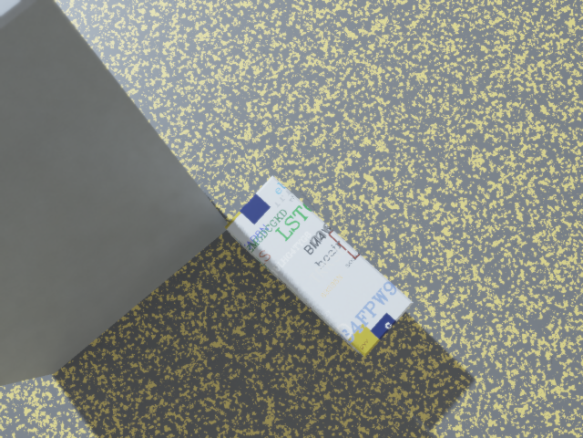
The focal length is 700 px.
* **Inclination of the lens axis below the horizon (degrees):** 82
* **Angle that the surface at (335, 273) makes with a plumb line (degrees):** 90
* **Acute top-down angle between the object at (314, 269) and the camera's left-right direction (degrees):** 43
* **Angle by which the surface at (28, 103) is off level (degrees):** 90
